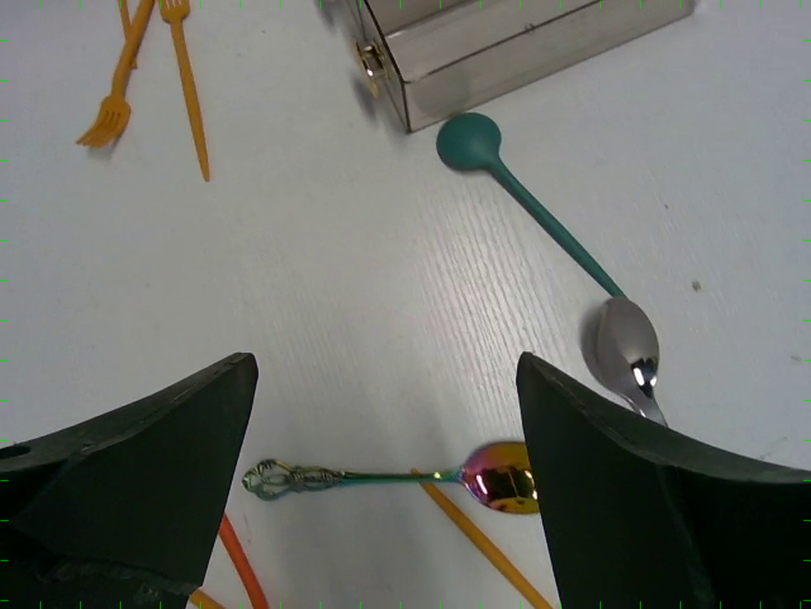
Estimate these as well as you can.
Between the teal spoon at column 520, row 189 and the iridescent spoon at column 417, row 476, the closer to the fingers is the iridescent spoon.
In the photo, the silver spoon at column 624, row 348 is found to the right of the gripper.
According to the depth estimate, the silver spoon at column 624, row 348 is 298 millimetres from the camera.
